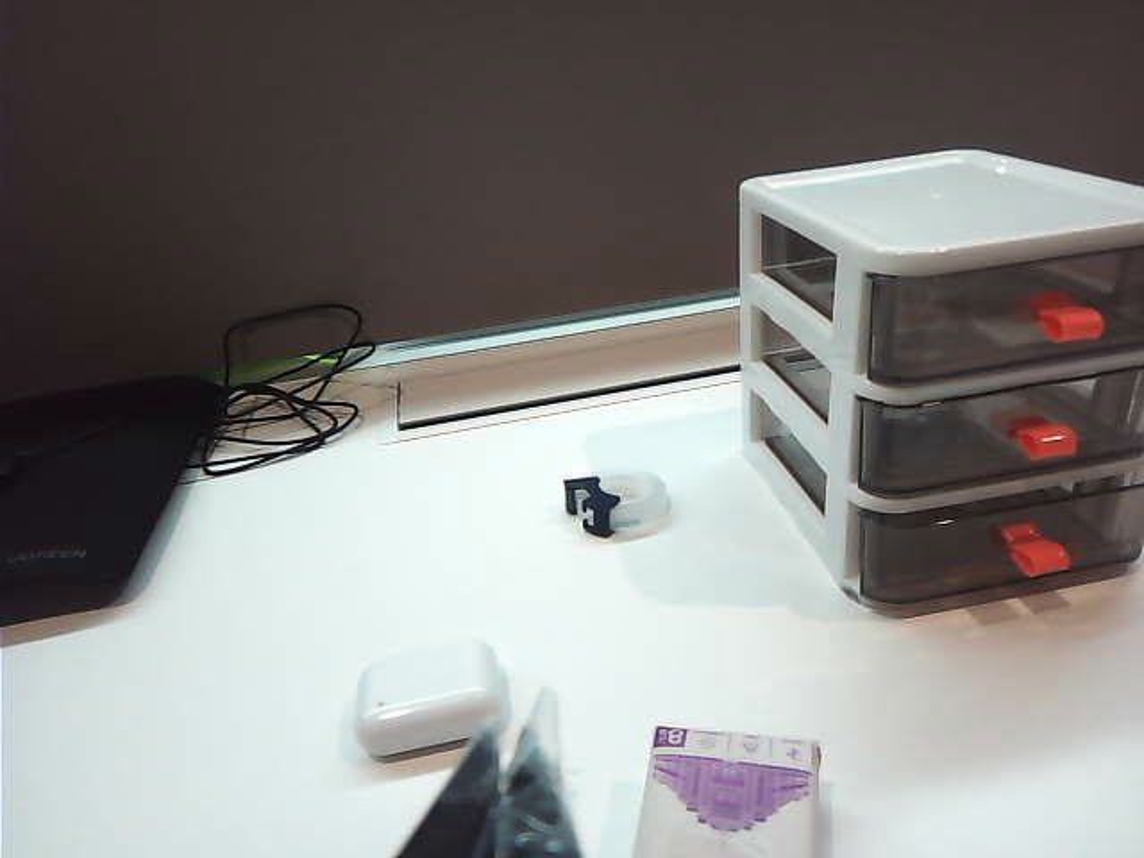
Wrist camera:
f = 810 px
the small white rounded case width estimate: 4.0 cm
the small white rounded case depth: 30.3 cm
object length the small white rounded case: 5.6 cm
